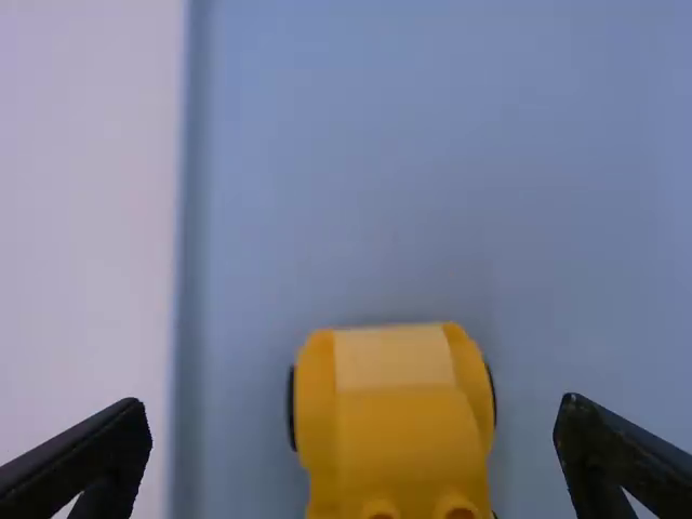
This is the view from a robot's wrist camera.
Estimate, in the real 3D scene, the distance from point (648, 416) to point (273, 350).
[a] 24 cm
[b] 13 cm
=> [b] 13 cm
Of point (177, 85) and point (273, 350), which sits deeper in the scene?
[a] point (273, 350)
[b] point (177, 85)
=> [b] point (177, 85)
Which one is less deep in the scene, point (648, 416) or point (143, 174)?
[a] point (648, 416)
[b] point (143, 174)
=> [a] point (648, 416)
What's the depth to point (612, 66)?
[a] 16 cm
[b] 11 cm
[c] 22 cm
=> [a] 16 cm
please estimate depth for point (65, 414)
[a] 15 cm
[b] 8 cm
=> [a] 15 cm
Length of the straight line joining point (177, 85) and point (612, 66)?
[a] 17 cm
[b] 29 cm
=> [a] 17 cm
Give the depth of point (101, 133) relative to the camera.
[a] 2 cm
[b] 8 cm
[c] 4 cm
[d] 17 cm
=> [d] 17 cm
